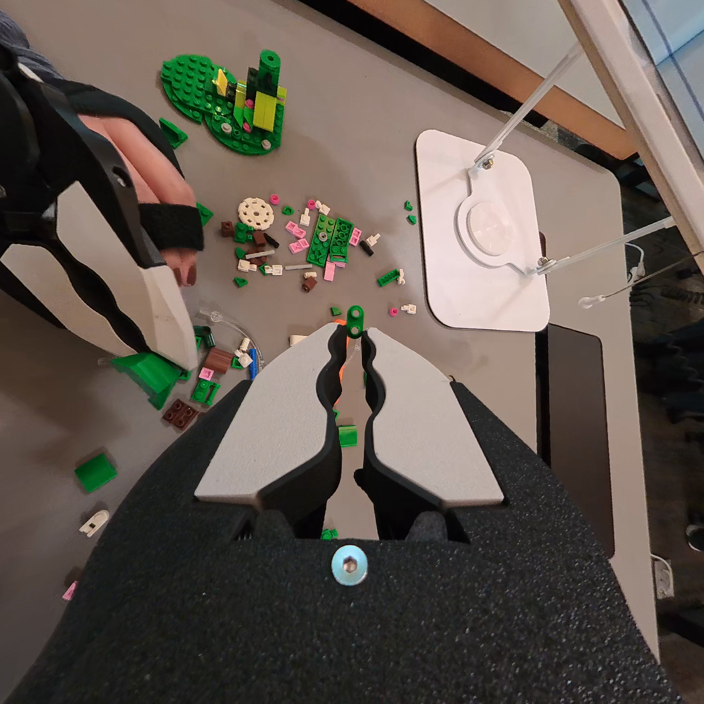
By my estimate, point <122, 176> is 13.1 cm from the camera.
The photo places point <270, 426> at a depth of 7.8 cm.
Point <37, 98> sits 11.5 cm from the camera.
Point <558, 292> lies at a distance from point <122, 176> of about 43.2 cm.
The extra depth of point <583, 309> over point <408, 462> is 32.1 cm.
Looking through the camera, point <676, 568> is about 143.3 cm away.
The camera is separated from point <558, 292> by 38.0 cm.
